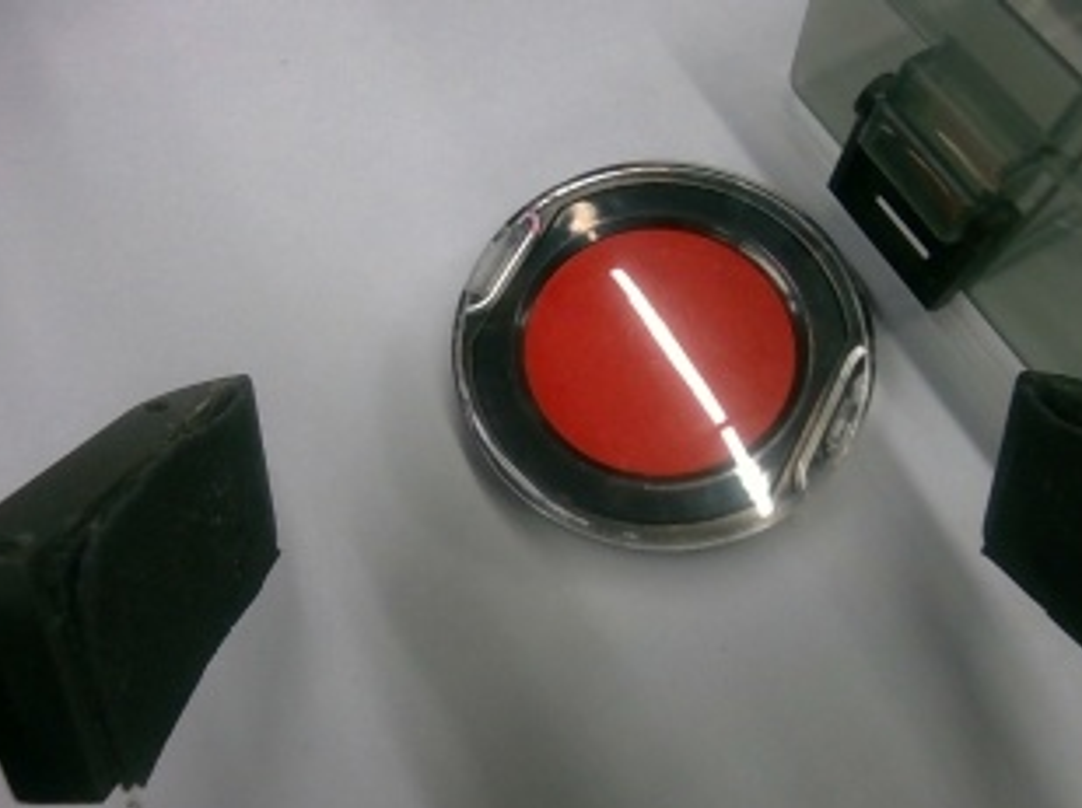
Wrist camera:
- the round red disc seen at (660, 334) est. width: 1.5 inches
